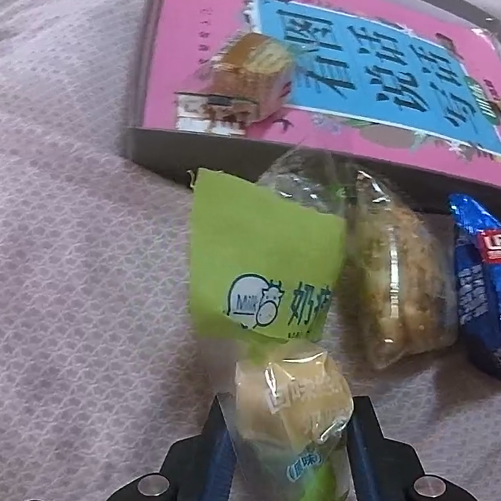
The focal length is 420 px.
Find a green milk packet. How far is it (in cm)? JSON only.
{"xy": [265, 258], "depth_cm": 10.0}
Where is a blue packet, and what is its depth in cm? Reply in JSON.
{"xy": [491, 279], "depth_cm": 14.2}
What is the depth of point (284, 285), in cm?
10.4
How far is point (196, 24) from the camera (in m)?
0.188
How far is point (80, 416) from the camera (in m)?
0.110
